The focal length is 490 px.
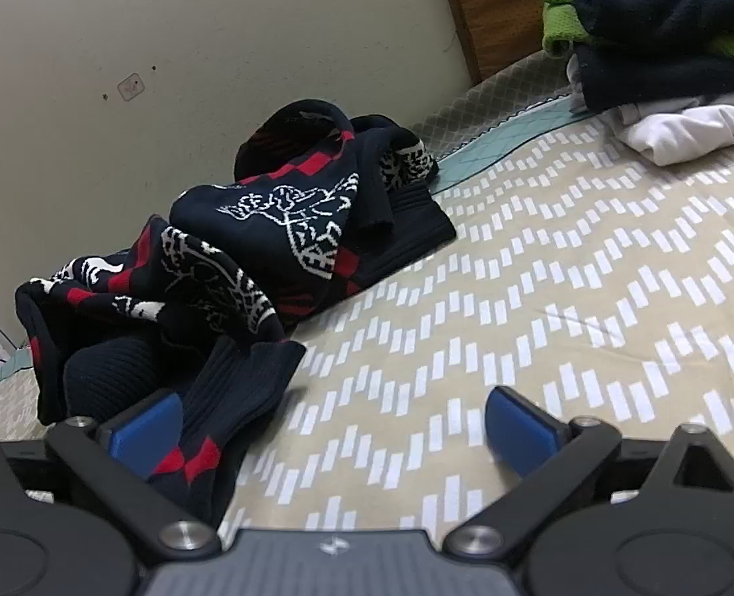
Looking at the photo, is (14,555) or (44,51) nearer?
(14,555)

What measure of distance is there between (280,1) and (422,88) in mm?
155

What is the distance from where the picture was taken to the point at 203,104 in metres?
0.45

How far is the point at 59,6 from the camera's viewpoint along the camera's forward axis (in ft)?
1.28

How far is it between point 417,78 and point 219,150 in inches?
8.23

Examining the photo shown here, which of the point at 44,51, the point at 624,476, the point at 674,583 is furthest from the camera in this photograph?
the point at 44,51

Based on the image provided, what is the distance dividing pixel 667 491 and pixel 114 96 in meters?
0.55

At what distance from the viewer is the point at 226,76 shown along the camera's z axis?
0.43m

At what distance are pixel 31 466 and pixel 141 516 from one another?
3.6cm

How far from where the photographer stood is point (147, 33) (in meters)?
0.41

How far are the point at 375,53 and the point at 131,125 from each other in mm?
264

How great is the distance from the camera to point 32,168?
49.4 centimetres

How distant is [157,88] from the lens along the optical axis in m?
0.44

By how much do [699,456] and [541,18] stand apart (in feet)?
1.30

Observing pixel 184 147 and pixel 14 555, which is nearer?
pixel 14 555

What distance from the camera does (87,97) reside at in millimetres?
445

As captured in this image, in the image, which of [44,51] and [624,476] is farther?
[44,51]

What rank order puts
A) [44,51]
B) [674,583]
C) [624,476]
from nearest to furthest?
1. [674,583]
2. [624,476]
3. [44,51]

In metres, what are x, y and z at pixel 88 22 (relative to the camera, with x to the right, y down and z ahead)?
(-0.290, -0.292, 0.400)

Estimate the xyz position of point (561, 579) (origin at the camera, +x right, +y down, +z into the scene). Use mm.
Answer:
(23, 33, 48)

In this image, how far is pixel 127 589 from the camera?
0.144ft

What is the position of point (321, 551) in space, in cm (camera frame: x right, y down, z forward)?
(-0.5, 3.2, 5.6)

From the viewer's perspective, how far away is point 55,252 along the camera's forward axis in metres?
0.55
